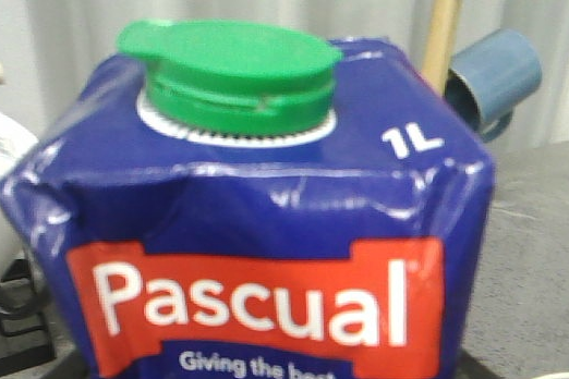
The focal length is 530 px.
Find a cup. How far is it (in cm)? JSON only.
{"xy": [496, 71], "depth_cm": 43.2}
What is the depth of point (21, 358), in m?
0.34
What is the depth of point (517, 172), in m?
0.65
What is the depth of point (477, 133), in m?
0.45
